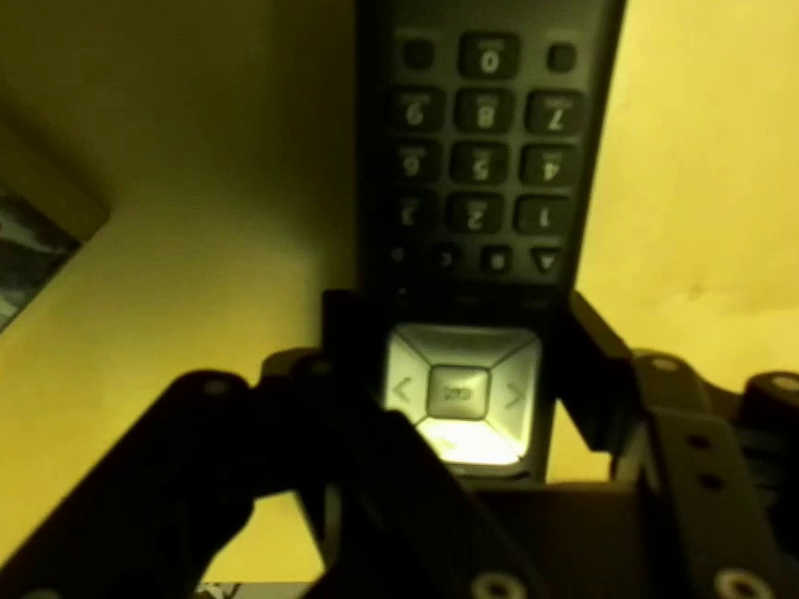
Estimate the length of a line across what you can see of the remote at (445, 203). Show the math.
Real size: about 4.3 cm
Opposite edges: (358, 203), (587, 203)
Apparent size = 587 - 358 = 229 px
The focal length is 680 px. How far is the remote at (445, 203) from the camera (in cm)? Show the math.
Distance = focal length * real size / apparent size = 680 * 4.3 / 229 = 12.8 cm
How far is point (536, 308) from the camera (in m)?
0.136
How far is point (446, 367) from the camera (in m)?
0.142
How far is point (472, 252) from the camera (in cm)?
13.3
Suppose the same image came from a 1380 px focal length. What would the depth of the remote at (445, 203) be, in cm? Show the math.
Distance = focal length * real size / apparent size = 1380 * 4.3 / 229 = 25.9 cm
